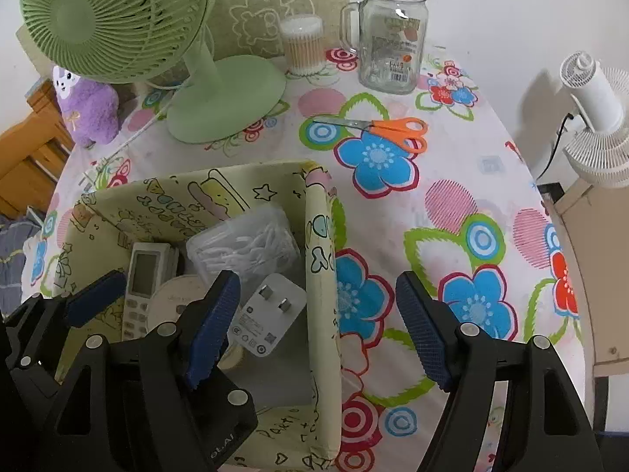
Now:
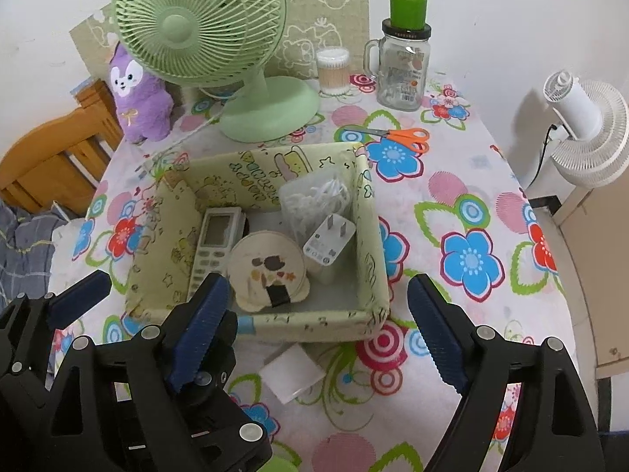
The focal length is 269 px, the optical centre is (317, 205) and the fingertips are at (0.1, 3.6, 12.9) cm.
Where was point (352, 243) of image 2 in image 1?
[301, 320]
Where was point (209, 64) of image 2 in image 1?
[114, 59]
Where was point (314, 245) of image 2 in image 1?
[245, 324]
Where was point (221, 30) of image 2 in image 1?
[124, 14]
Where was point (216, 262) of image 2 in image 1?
[144, 317]
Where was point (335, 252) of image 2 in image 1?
[275, 336]
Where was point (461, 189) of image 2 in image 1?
[469, 207]
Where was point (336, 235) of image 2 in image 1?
[277, 311]
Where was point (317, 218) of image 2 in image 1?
[252, 278]
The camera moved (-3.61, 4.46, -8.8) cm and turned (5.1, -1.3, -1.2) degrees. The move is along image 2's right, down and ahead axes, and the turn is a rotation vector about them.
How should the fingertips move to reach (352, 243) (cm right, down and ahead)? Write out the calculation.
Match in image 1: (301, 320)
Lens distortion: small
Without the rotation = (301, 320) rotated by (-5.1, 1.3, 1.2) degrees = (304, 349)
Disparity in y = 349 - 243 = 106 px
Pixels from centre = 349 - 205 = 144 px
Depth = (focal length * move down - pixels from centre * move ahead) / disparity = (269 * 4.46 - 144 * (-8.8)) / 106 = (1199.74 - (-1267.2)) / 106 = 2466.94 / 106 = 23.3 cm
Right of the camera = (x - centre x) * depth / focal length = (352 - 317) * 23.3 / 269 = 3.0 cm
Down from the camera = (y - centre y) * depth / focal length = (243 - 205) * 23.3 / 269 = 3.3 cm
From the fingertips = (right, down, depth) - fingertips = (3.0, 3.3, 23.3) - (0.1, 3.6, 12.9) = (2.9, -0.3, 10.4) cm
If I closed now, would that point be between the fingertips? no
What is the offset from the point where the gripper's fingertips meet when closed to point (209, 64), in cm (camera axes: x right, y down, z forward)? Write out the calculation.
Match in image 1: (114, 59)
Lens distortion: too large to triangulate
Depth ~ 25.2 cm
Right of the camera ~ -12.1 cm
Down from the camera ~ -15.8 cm
From the fingertips = (right, down, depth) - fingertips = (-12.1, -15.8, 25.2) - (0.1, 3.6, 12.9) = (-12.2, -19.4, 12.3) cm
If I closed now, would that point be between the fingertips? no
